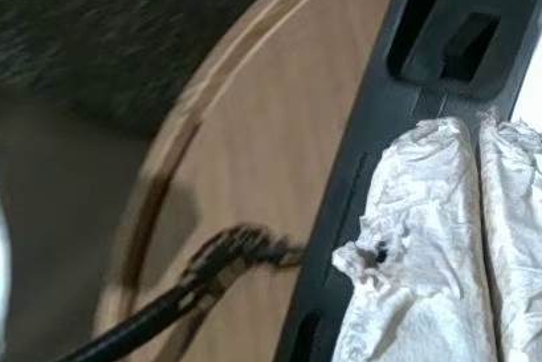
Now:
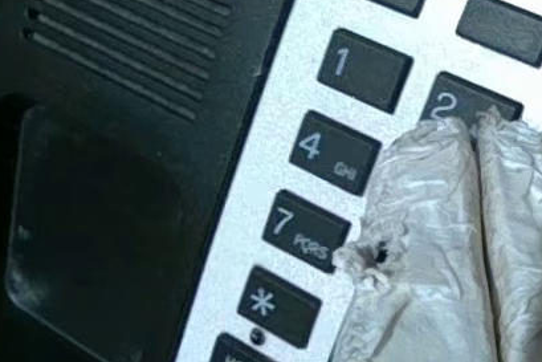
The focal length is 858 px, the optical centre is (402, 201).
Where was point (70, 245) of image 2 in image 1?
out of view
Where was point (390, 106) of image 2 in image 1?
hidden
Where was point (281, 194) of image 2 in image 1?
hidden
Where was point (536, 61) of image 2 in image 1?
out of view
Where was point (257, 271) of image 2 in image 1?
out of view
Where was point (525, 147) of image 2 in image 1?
on the gripper
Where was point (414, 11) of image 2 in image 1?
hidden
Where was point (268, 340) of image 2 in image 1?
out of view
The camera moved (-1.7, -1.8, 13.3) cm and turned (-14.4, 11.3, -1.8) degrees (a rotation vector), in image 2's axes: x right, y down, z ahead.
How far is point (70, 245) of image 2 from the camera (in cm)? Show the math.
Match in image 1: out of view, so can't triangulate
Estimated depth: about 18.3 cm
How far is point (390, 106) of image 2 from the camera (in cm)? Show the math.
Match in image 1: hidden, so can't triangulate
Estimated depth: about 14.2 cm
